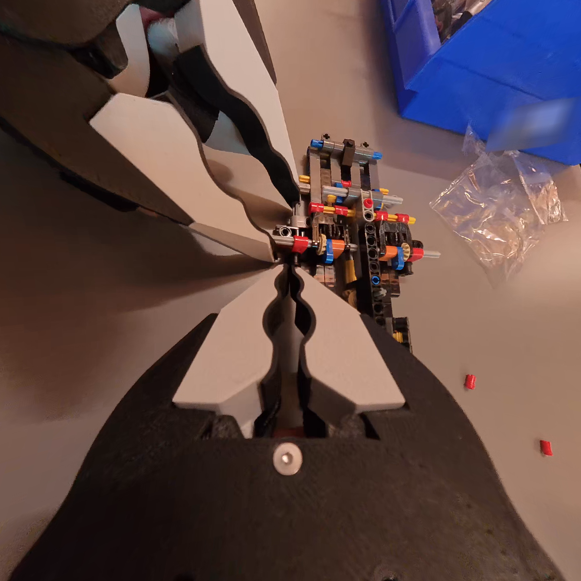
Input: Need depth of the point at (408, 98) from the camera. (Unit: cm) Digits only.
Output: 21.4
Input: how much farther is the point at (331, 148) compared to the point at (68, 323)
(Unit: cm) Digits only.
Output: 5.3
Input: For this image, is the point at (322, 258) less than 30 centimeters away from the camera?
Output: yes
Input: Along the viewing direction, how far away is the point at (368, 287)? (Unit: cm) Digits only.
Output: 14.3
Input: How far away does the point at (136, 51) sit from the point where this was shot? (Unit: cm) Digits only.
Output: 8.8
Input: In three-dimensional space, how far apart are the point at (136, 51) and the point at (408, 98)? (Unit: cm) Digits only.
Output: 21.9
